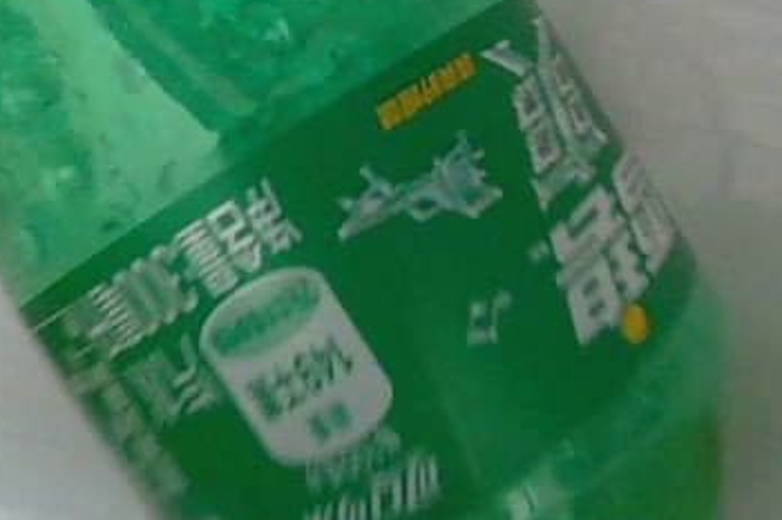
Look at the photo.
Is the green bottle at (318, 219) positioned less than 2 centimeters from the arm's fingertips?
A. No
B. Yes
A. No

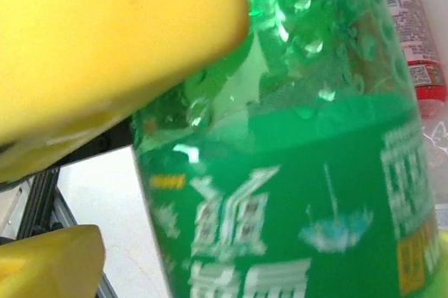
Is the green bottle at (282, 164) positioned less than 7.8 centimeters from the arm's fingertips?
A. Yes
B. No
A. Yes

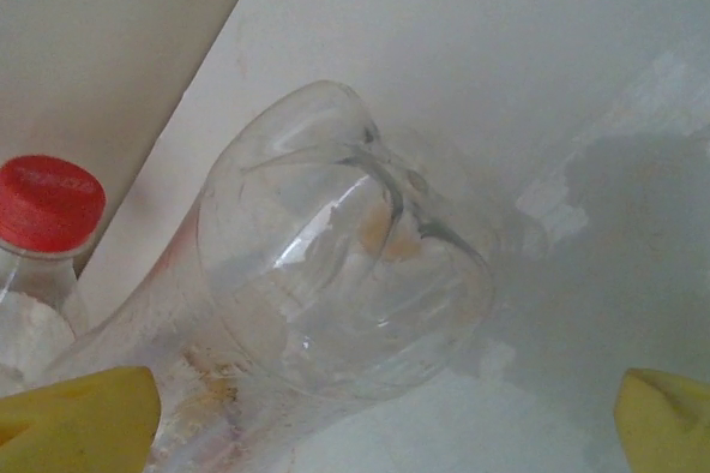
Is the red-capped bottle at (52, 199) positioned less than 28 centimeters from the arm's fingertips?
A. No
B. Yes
B. Yes

